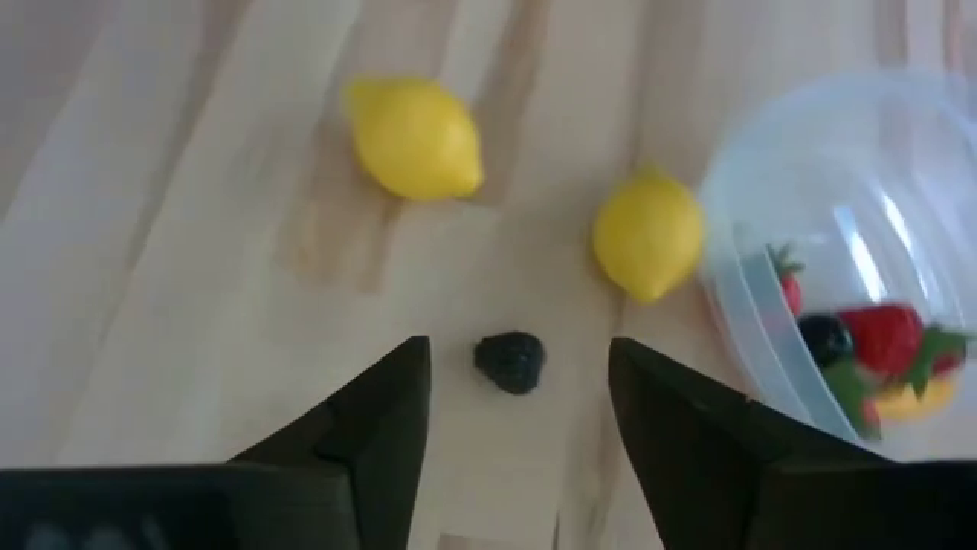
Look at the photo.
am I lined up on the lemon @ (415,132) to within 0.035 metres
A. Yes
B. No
B. No
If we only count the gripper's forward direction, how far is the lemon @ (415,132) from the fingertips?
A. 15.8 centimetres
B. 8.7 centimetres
B. 8.7 centimetres
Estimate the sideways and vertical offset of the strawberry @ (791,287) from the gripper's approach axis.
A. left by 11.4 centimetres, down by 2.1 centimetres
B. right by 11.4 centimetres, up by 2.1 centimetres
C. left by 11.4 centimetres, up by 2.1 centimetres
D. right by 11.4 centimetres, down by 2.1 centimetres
D. right by 11.4 centimetres, down by 2.1 centimetres
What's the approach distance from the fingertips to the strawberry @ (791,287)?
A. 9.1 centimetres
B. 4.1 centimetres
A. 9.1 centimetres
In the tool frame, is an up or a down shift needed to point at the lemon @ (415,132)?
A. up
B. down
A. up
